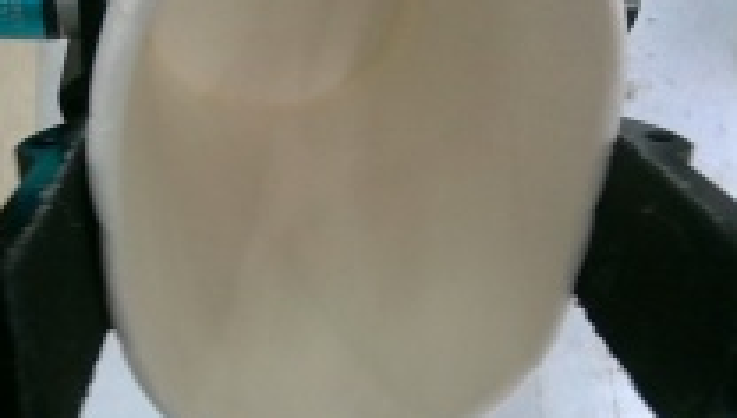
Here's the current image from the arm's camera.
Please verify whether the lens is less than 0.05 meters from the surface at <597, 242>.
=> no
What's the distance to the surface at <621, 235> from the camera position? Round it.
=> around 10 centimeters
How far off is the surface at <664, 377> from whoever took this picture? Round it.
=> around 9 centimeters
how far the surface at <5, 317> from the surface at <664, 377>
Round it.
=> around 7 centimeters
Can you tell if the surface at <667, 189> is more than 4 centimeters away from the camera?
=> yes
